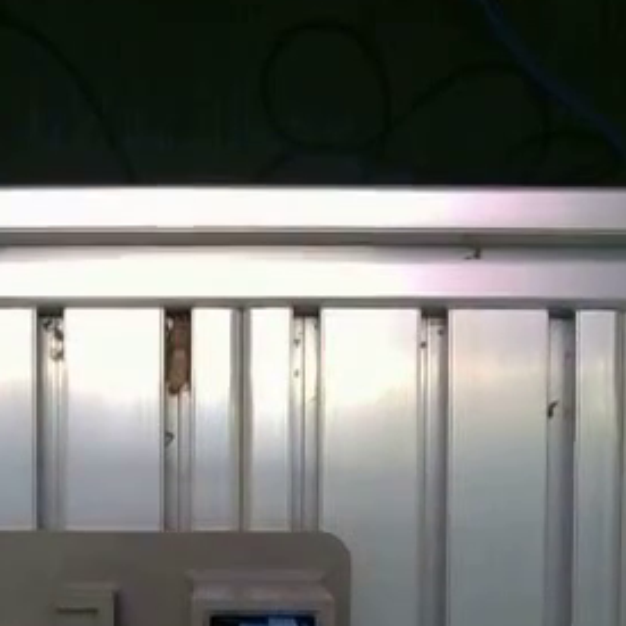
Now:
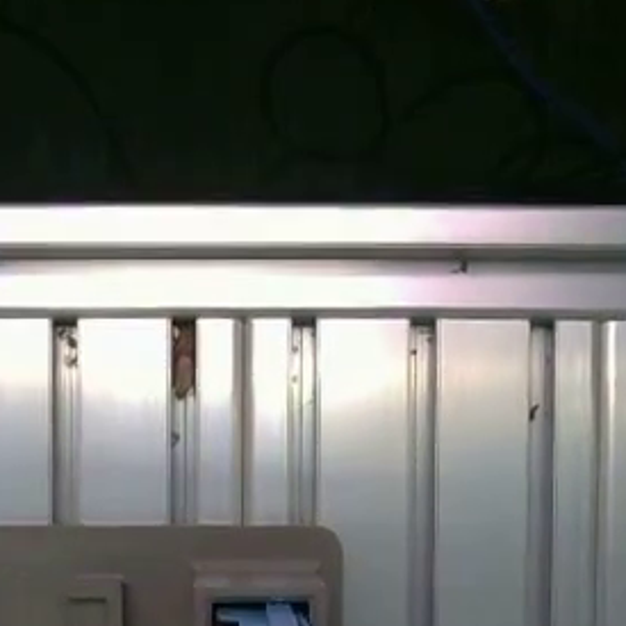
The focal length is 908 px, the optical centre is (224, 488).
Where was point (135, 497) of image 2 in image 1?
[126, 501]
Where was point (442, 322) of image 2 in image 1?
[454, 312]
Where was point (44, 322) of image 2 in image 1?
[28, 312]
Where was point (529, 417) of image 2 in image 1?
[547, 415]
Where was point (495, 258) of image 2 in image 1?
[510, 244]
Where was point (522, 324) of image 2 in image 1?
[539, 315]
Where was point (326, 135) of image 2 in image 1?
[327, 130]
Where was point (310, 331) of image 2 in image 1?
[313, 322]
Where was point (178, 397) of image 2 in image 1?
[172, 393]
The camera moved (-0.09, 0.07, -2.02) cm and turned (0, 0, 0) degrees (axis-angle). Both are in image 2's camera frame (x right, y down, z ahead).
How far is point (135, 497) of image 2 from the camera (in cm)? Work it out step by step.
In image 1: (126, 501)
Lens distortion: small
With the camera's turn undone = (126, 501) rotated by (0, 0, 0) degrees = (126, 501)
Disparity in x = 126 - 135 = -9 px, too small to triangulate
Estimated depth: about 30.4 cm
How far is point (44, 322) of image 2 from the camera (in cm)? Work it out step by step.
In image 1: (28, 312)
Lens distortion: small
With the camera's turn undone = (28, 312) rotated by (0, 0, 0) degrees = (28, 312)
Disparity in x = 28 - 44 = -16 px
Pixels from centre = 28 - 224 = -196 px
Depth = (focal length * move right - pixels from centre * move ahead) / disparity = (908 * (-0.09) - (-196) * (-2.02)) / (-16) = (-81.72 - 395.92) / (-16) = -477.64 / (-16) = 29.9 cm
